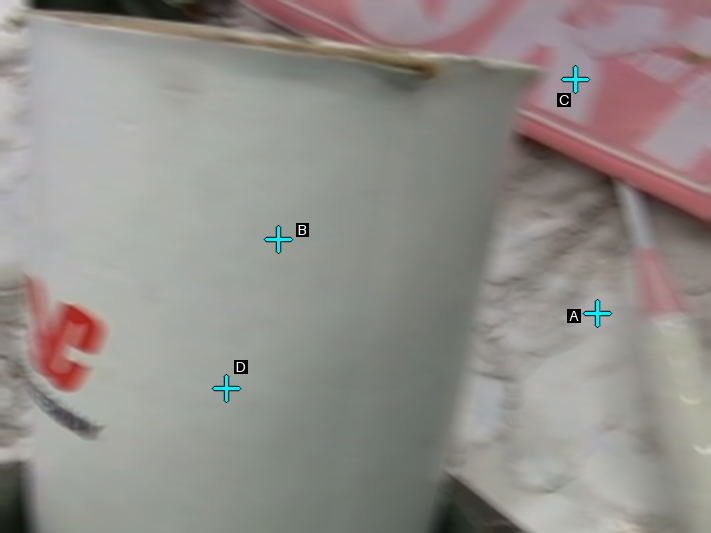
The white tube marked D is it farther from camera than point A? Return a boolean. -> False
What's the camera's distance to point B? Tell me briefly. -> 90 millimetres from the camera.
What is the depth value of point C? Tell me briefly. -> Around 489 millimetres.
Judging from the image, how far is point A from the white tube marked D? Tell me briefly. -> Around 377 millimetres.
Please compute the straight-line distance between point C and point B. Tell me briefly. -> Around 430 millimetres, point to point.
